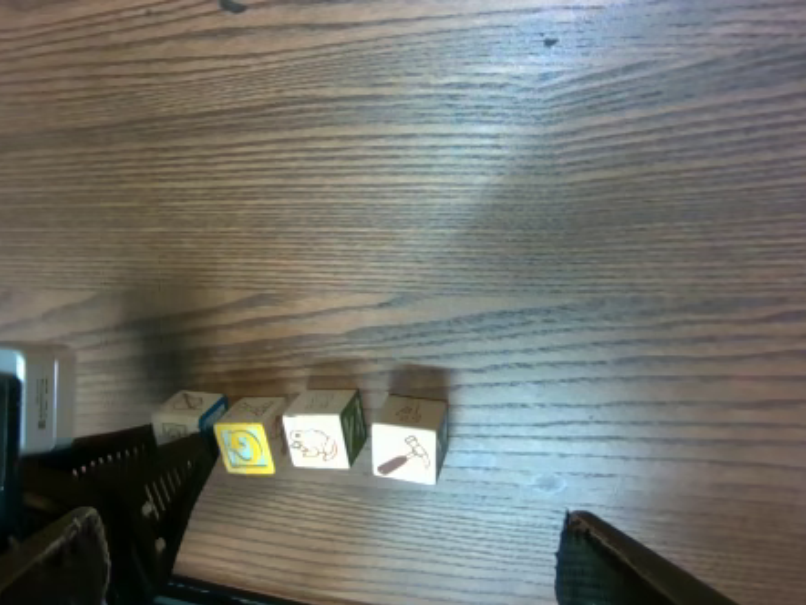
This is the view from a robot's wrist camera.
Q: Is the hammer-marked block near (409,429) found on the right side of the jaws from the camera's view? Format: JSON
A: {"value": true}
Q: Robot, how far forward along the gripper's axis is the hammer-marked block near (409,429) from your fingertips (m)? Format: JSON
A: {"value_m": 0.15}
